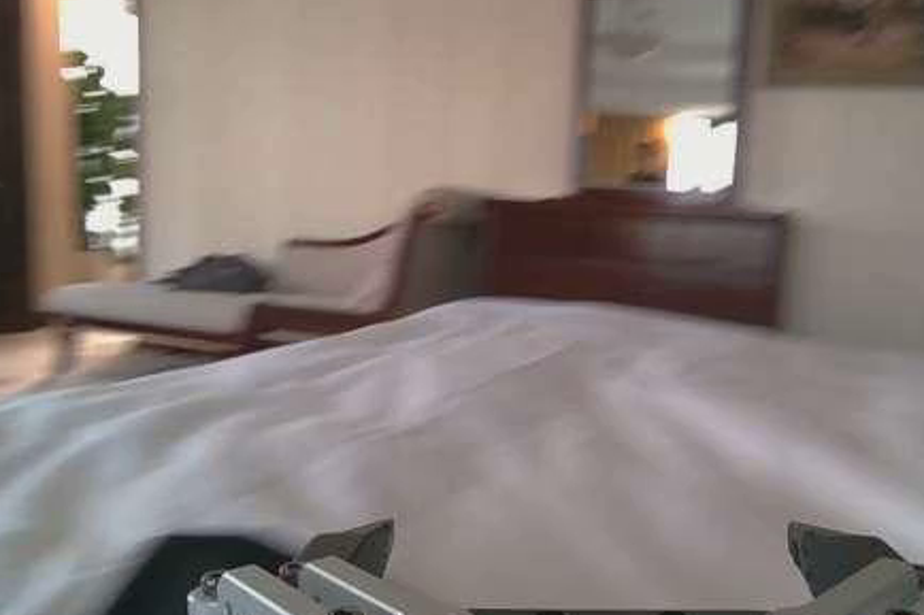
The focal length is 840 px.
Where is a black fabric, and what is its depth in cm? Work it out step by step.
Position in the image: (233, 275)
Edge pixels: (171, 274), (265, 274)
Size in pixels = 265 − 171 = 94 px
True size ≈ 44.7 cm
Depth = focal length × true size ÷ size in pixels = 840 × 44.7 ÷ 94 = 399.4 cm
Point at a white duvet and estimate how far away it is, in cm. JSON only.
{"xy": [565, 456], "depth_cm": 66.1}
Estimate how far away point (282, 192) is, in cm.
404.4
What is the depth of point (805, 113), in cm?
329.5
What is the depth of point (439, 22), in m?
3.70
